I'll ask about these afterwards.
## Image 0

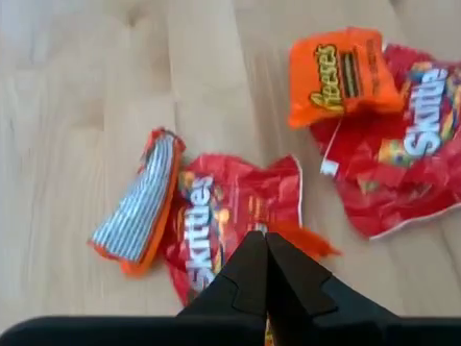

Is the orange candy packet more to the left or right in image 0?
Right
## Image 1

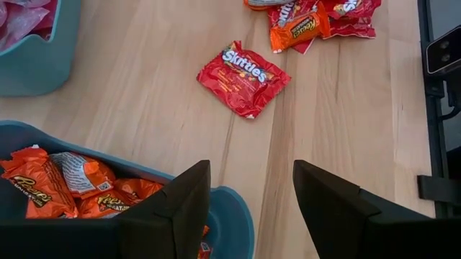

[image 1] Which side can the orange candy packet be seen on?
Left
